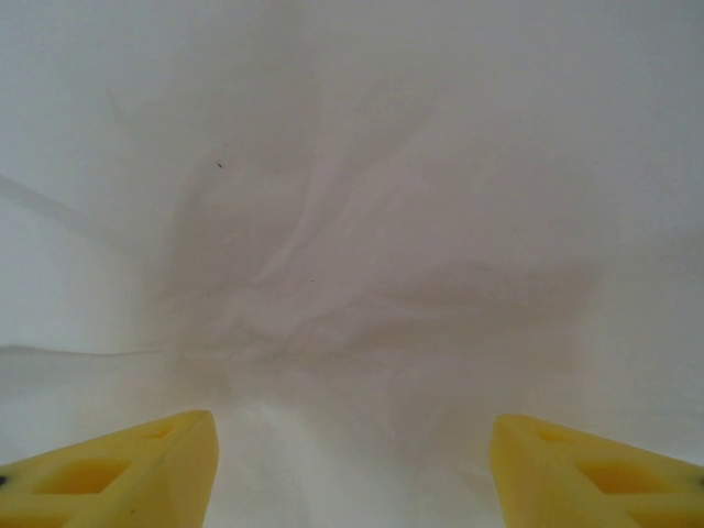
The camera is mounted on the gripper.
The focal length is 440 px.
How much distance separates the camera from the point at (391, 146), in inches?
Approximately 3.7 inches.
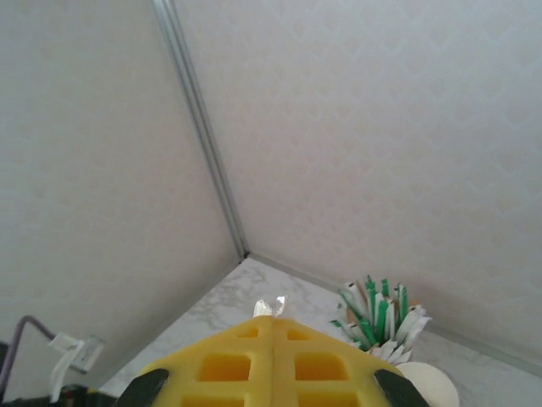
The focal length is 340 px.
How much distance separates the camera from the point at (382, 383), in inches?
Approximately 2.3 inches.
